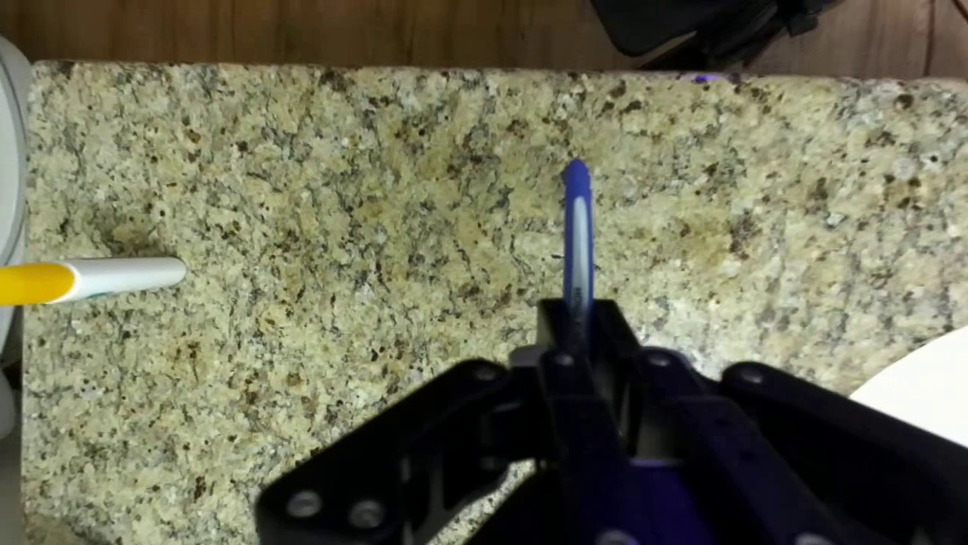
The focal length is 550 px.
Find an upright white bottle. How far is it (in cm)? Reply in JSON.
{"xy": [129, 277], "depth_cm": 33.4}
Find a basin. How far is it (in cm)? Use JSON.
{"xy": [927, 397], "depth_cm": 30.3}
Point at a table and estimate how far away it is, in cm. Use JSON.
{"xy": [340, 189], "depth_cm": 35.9}
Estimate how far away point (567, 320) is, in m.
0.153
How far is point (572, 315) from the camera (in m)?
0.156
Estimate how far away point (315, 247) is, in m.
0.365
